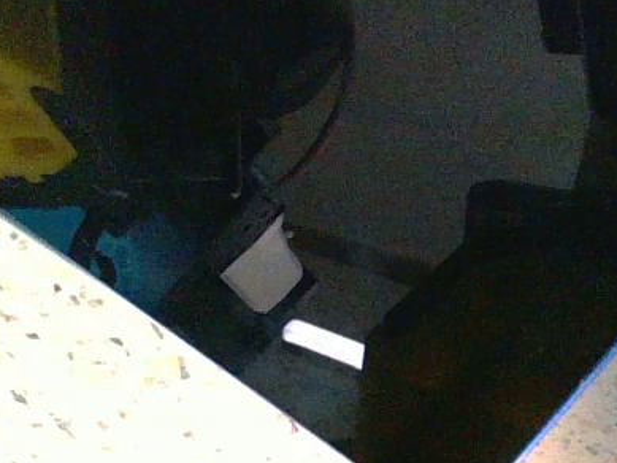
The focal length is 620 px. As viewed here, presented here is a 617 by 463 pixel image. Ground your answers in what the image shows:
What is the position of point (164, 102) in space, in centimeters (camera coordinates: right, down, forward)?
(-2.2, -2.0, 10.1)

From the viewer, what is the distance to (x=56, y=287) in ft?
0.398

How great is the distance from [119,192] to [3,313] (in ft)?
0.137

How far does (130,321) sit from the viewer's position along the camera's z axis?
0.382 ft

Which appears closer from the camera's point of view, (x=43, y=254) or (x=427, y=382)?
(x=427, y=382)

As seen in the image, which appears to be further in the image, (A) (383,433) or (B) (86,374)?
(B) (86,374)

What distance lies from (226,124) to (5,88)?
41mm

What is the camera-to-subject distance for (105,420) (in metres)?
0.127

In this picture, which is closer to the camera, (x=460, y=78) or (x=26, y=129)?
(x=460, y=78)

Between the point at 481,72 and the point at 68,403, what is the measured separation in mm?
103

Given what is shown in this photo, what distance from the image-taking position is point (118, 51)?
101mm

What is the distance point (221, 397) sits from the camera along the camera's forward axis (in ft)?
0.372

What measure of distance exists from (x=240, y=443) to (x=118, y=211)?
47 mm

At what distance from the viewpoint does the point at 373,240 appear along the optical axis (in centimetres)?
9.4

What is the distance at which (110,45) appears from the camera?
10.1 cm

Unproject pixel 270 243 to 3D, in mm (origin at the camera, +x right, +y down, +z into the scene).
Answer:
(-6, 2, 101)

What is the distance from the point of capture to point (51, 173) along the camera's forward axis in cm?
11.3
